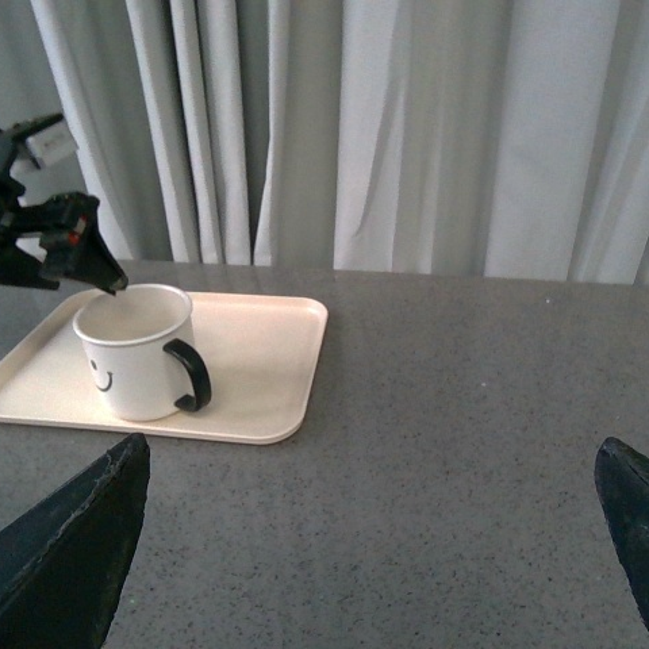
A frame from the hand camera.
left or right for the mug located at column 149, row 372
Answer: Left
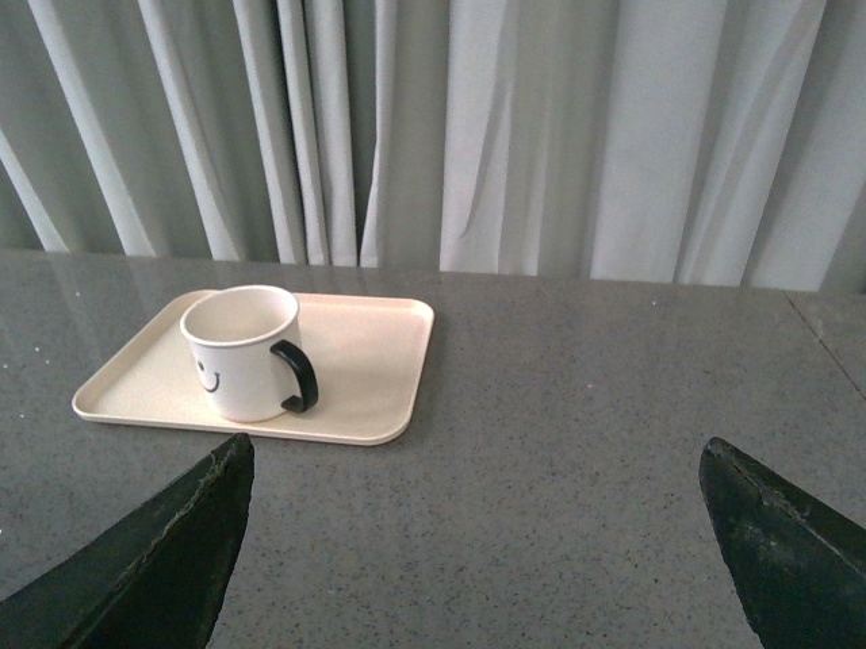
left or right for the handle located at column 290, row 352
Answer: Left
